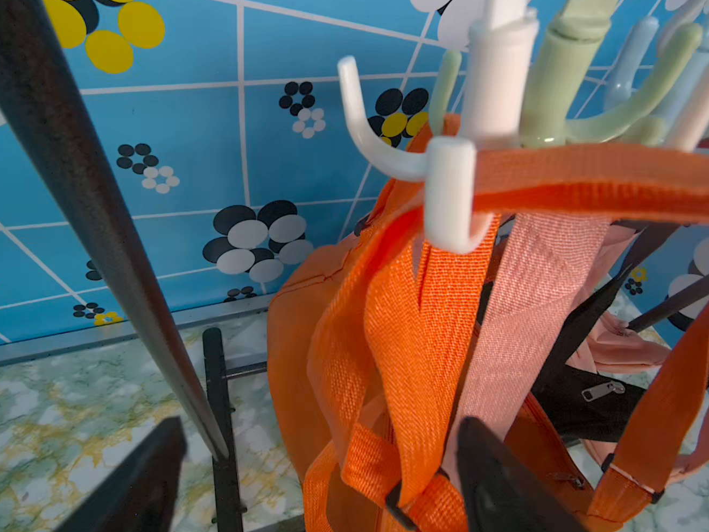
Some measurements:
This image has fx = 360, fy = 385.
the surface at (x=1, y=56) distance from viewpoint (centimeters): 6
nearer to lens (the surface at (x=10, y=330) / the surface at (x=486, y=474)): surface at (x=486, y=474)
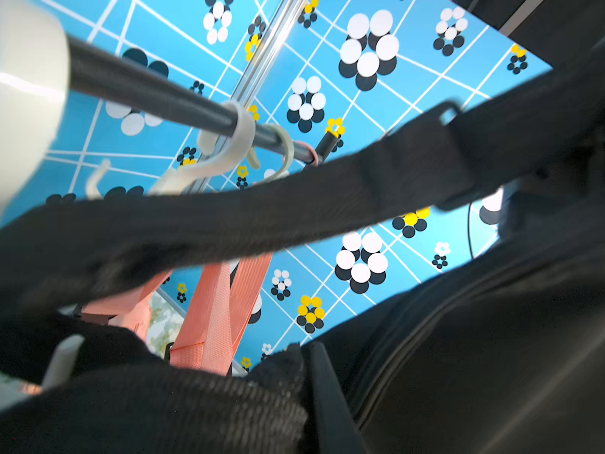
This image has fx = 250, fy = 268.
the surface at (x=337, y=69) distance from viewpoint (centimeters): 56
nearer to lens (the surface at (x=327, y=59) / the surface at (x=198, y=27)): surface at (x=198, y=27)
